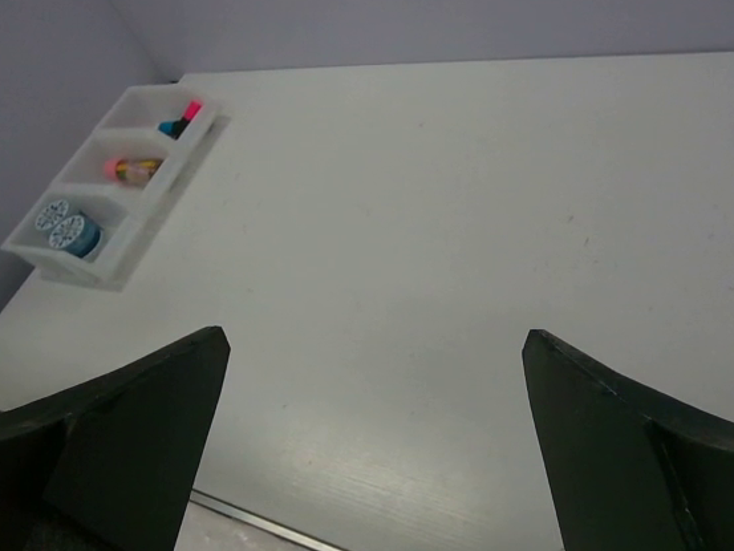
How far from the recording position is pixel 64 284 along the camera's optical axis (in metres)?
0.822

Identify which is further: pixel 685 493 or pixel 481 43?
pixel 481 43

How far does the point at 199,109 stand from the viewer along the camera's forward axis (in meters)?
0.900

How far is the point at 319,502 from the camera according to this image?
50.6 centimetres

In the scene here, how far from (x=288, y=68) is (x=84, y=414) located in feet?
3.185

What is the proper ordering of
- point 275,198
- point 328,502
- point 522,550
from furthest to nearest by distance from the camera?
point 275,198, point 328,502, point 522,550

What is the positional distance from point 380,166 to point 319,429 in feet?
1.227

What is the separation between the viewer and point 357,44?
861 millimetres

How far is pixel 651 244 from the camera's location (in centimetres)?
53.7

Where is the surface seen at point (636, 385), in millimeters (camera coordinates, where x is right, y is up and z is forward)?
(50, -21, 95)

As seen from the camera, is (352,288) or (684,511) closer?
(684,511)

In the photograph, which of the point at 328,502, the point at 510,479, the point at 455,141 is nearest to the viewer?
the point at 510,479

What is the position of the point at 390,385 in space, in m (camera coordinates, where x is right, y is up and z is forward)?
(0.025, -0.116, 0.549)

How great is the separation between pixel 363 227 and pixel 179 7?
1.918ft

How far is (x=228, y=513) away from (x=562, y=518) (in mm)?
492

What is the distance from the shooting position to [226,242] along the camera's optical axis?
75.6cm

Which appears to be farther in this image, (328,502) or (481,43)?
(481,43)

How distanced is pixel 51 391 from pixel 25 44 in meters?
0.570

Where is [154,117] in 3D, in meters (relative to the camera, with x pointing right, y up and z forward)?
(-0.394, 0.294, 0.982)

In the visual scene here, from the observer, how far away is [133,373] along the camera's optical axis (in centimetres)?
10.8

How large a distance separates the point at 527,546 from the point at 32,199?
0.909 meters

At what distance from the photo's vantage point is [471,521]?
0.452 metres

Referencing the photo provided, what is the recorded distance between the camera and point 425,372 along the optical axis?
54.4 cm
